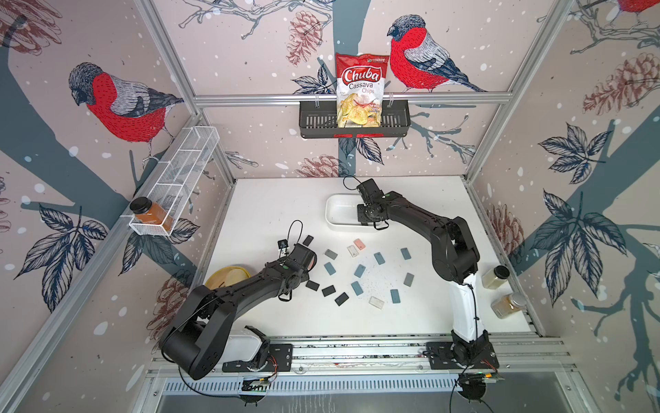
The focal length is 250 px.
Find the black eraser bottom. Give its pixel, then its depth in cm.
(340, 299), 85.6 cm
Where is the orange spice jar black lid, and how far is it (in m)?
(146, 211), 0.607 m
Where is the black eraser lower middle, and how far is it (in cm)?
(326, 292), 87.3 cm
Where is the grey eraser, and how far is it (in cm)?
(331, 254), 96.9 cm
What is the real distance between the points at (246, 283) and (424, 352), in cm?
56.8
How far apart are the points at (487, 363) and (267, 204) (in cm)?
97.8
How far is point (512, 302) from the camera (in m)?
0.745
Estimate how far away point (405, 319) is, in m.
0.837
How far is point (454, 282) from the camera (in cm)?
56.1
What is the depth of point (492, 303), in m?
0.851
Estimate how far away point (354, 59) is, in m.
0.856
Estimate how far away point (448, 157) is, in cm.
122.7
